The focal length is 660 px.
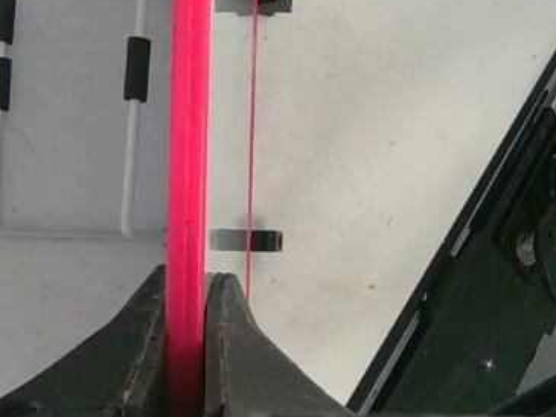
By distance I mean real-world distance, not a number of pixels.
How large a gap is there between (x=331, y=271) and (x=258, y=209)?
77mm

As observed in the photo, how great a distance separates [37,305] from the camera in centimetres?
34.2

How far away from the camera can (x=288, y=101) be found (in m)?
0.441

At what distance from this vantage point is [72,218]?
0.352m

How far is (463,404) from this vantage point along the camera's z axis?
55.1 cm

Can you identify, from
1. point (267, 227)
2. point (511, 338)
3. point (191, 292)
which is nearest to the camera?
point (191, 292)

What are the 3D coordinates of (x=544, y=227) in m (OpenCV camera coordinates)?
(0.233, 0.017, 0.603)

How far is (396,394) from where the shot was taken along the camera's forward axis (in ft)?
1.659

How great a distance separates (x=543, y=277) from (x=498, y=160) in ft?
0.384

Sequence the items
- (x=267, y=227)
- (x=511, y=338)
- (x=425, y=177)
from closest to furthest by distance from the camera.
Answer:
1. (x=267, y=227)
2. (x=425, y=177)
3. (x=511, y=338)

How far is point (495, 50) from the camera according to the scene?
571 mm

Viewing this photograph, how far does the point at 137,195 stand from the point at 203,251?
281 millimetres

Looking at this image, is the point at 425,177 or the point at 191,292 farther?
the point at 425,177

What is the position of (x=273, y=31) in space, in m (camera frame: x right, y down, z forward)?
(-0.004, -0.116, 0.432)

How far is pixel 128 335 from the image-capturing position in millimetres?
100

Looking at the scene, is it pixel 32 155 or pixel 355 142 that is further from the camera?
pixel 355 142

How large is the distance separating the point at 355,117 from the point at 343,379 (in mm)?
187

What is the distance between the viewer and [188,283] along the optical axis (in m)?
0.103

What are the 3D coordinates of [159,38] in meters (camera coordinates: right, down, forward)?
(-0.070, -0.100, 0.382)

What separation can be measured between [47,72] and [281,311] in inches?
8.35

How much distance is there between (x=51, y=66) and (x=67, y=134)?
0.123 ft

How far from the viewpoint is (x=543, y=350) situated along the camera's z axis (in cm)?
62.0
